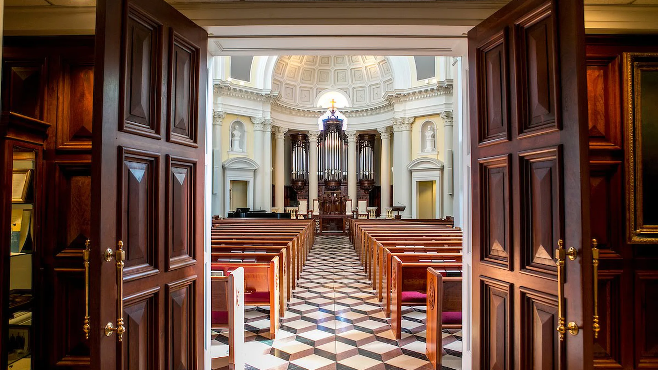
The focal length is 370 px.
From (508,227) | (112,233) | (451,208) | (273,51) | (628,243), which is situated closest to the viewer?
(112,233)

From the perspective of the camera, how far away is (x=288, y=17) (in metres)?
2.68

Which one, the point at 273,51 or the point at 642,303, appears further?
the point at 273,51

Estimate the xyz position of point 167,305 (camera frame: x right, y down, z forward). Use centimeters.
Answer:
(-94, 70, 214)

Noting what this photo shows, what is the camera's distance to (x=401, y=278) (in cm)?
377

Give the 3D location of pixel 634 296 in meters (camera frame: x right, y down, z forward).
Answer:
(2.12, 0.77, 2.56)

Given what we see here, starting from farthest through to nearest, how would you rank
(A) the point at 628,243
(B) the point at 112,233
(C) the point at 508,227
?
(A) the point at 628,243 → (C) the point at 508,227 → (B) the point at 112,233

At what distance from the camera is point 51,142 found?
2.60 metres

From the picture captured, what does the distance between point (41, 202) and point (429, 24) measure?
2.99 meters

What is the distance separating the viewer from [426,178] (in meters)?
15.5

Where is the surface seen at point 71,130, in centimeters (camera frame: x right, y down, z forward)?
(-183, -39, 262)

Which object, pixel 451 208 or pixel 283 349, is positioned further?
pixel 451 208

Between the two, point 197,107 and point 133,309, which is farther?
point 197,107

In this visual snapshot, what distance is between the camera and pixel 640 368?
8.36ft

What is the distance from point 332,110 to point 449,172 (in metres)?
6.09

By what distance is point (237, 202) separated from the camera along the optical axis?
1694 centimetres

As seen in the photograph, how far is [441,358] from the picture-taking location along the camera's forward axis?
10.5ft

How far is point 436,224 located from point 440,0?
8.24 metres

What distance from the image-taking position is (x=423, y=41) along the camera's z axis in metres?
2.92

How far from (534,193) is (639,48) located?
5.42 ft

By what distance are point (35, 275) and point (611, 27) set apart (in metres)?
4.43

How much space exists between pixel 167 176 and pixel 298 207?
15460 millimetres

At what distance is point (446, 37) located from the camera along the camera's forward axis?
2.83m
